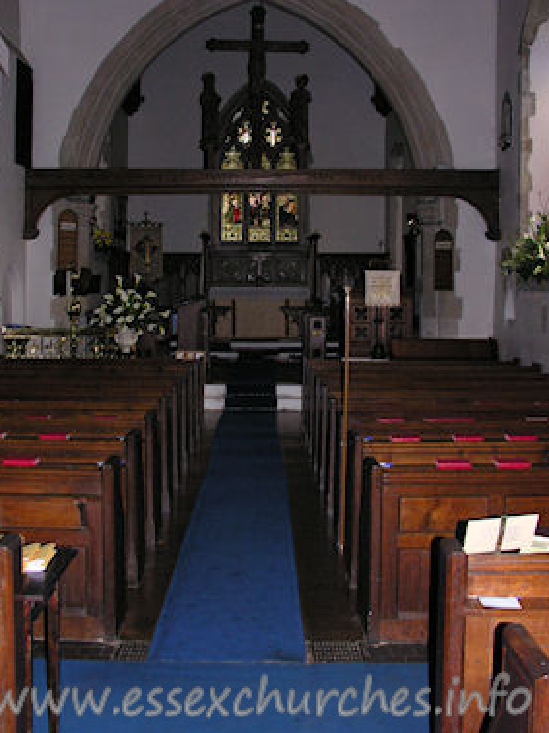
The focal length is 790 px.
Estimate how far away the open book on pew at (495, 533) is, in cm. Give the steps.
Edges: (461, 537), (536, 531)
Physical span ~ 27.6 cm
Span in pixels = sqrt((536 - 461)**2 + (537 - 531)**2) = 75 px
Depth = focal length * physical span / span in pixels = 790 * 27.6 / 75 = 290.7 cm
